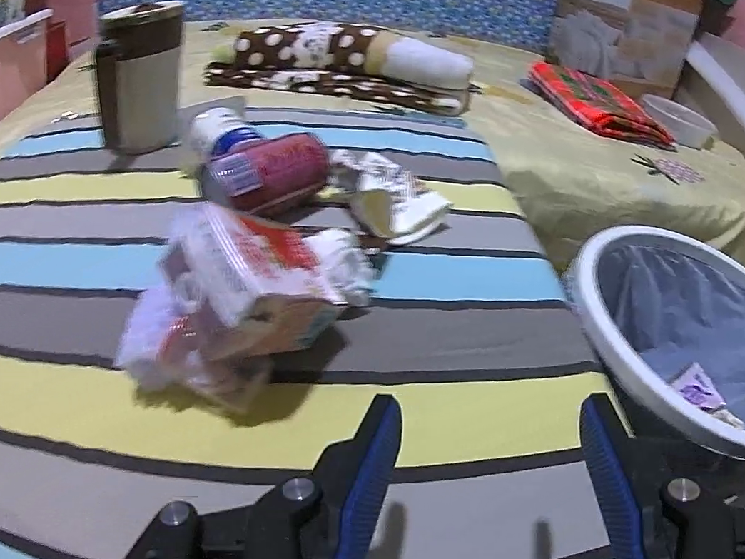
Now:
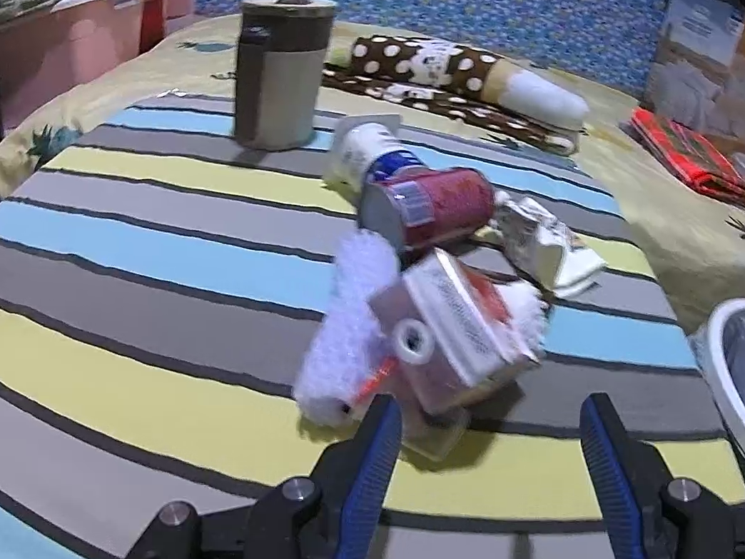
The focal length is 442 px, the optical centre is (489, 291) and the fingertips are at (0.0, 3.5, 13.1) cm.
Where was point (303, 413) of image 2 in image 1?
[138, 383]
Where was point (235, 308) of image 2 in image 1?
[94, 299]
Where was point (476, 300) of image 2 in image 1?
[250, 246]
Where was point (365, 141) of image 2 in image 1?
[207, 126]
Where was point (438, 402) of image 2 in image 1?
[214, 349]
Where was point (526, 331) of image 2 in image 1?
[335, 277]
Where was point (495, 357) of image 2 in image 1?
[247, 294]
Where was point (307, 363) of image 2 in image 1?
[125, 334]
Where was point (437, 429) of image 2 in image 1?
[244, 382]
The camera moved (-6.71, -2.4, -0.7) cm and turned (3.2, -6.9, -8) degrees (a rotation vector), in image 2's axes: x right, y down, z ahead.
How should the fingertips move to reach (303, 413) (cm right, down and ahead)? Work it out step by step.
In image 1: (138, 383)
Lens distortion: too large to triangulate
Estimated depth ≈ 16.8 cm
Right of the camera ≈ -7.8 cm
Down from the camera ≈ 5.1 cm
From the fingertips = (right, down, depth) - fingertips = (-7.8, 5.1, 16.8) - (0.0, 3.5, 13.1) = (-7.8, 1.6, 3.7) cm
Between the fingers? no
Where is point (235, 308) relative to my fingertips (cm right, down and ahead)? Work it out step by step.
In image 1: (94, 299)
Lens distortion: too large to triangulate
Estimated depth ≈ 21.0 cm
Right of the camera ≈ -13.8 cm
Down from the camera ≈ 0.9 cm
From the fingertips = (right, down, depth) - fingertips = (-13.8, 0.9, 21.0) - (0.0, 3.5, 13.1) = (-13.8, -2.6, 7.9) cm
Between the fingers? no
